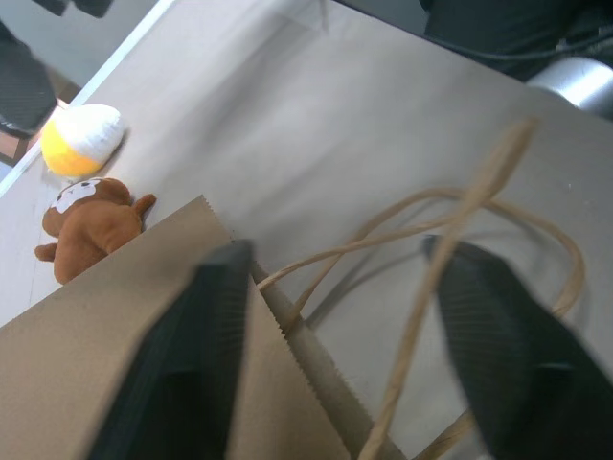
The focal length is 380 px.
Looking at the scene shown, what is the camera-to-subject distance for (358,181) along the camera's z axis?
189 mm

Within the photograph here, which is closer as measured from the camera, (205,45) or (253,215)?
(253,215)

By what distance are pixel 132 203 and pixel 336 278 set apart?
9.17 inches

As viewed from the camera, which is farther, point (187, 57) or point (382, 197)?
point (187, 57)

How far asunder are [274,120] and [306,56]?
0.205ft

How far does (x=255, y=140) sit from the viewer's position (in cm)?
26.6

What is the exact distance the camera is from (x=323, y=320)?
160mm

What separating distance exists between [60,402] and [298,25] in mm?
308

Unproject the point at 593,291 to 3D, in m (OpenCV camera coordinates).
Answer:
(0.086, 0.019, 0.113)

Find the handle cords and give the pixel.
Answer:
[418, 320]

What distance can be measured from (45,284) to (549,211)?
385 millimetres

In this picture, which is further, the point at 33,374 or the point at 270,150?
the point at 270,150

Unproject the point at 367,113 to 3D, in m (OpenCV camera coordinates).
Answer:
(0.034, -0.066, 0.214)

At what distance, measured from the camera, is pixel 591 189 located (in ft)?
0.42

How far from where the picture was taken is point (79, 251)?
0.27m

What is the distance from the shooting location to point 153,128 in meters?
0.38

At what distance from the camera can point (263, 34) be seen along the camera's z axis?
1.137 ft

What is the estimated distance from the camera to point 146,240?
18.5 cm
